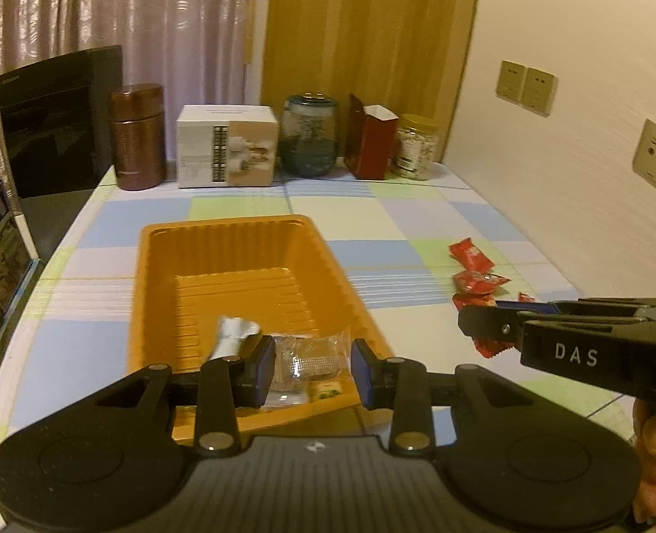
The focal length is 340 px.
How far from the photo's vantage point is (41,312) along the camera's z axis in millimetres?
297

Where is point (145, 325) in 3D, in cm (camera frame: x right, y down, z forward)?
(-15.6, 5.1, 25.5)

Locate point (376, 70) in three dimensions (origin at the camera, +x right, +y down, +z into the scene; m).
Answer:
(0.116, -0.450, 0.675)

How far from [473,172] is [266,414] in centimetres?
75.7

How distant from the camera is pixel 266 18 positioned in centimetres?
54.3

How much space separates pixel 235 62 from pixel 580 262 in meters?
1.43

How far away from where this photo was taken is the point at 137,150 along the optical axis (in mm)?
515

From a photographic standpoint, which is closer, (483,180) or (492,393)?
(492,393)

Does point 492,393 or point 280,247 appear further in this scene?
point 280,247

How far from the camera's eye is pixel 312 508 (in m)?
0.04

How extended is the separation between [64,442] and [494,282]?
19.08 inches

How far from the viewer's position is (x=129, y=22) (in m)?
0.97

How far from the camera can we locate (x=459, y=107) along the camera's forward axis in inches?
30.32

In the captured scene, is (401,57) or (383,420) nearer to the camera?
(383,420)

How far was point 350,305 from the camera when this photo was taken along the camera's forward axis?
12.54 inches

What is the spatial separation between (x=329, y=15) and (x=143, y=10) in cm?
105.2

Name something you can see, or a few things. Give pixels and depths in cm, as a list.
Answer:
- silver-wrapped snack (233, 333): 31.7 cm
- nut jar (416, 147): 69.6 cm
- brown canister (137, 136): 50.1 cm
- white box (225, 145): 54.9 cm
- orange tray (233, 258): 41.1 cm
- red carton (371, 141): 64.3 cm

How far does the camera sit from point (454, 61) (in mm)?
692
